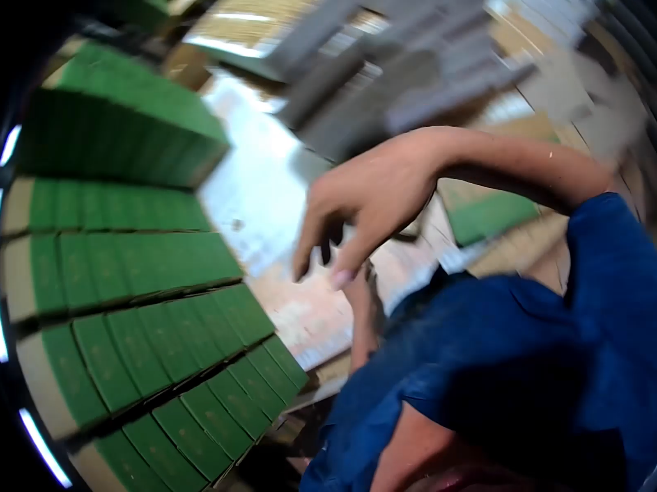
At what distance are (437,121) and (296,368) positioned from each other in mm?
879

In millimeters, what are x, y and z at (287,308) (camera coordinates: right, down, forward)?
(-134, 201, 792)

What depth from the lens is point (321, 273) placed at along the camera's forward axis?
74.3 centimetres

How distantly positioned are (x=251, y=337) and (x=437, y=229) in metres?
0.608

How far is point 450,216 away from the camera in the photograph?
1.929 feet

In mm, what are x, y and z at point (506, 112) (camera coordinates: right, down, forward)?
(515, -403, 530)

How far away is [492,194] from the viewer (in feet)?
1.848

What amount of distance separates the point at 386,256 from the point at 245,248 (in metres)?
0.466

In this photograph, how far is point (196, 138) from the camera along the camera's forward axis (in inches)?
29.00

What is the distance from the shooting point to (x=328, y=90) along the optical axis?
1.115ft

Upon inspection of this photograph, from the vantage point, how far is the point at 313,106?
0.356 m

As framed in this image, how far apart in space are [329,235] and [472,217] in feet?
1.746

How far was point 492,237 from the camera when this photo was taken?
59.8 centimetres

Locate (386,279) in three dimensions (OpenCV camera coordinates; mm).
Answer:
(160, 93, 685)

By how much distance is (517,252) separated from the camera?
0.595 metres

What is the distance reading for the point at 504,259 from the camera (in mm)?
609

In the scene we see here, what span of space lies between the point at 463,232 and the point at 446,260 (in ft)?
0.299
